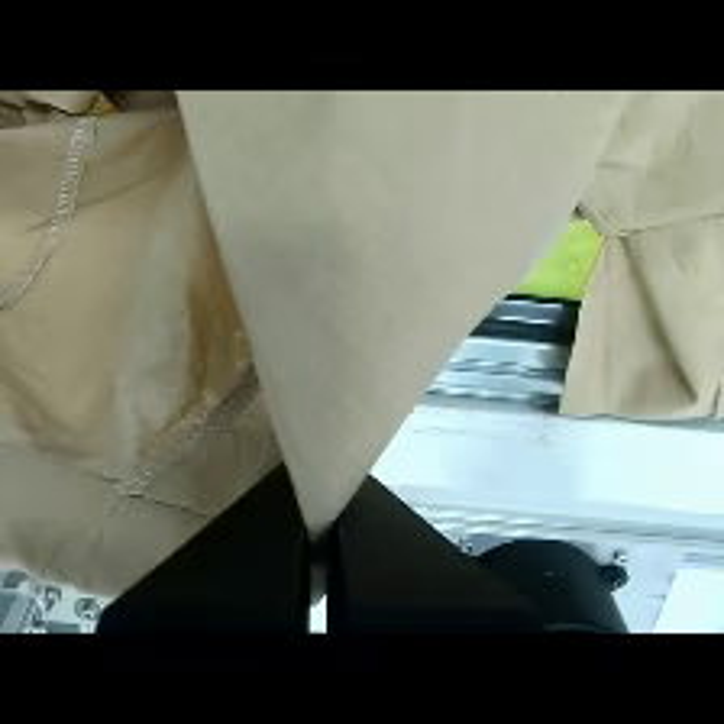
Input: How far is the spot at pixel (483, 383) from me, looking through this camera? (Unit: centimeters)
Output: Roughly 43.3cm.
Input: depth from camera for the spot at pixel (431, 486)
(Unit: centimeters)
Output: Somewhere near 46.4cm.
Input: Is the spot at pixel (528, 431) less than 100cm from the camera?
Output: Yes.
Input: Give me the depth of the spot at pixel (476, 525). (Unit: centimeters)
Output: It's roughly 47.6cm from the lens.
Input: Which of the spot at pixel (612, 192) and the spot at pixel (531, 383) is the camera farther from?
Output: The spot at pixel (531, 383).
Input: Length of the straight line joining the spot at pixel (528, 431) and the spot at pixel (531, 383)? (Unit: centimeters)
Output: Just about 3.2cm.
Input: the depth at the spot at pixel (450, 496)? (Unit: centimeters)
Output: 46.7cm.
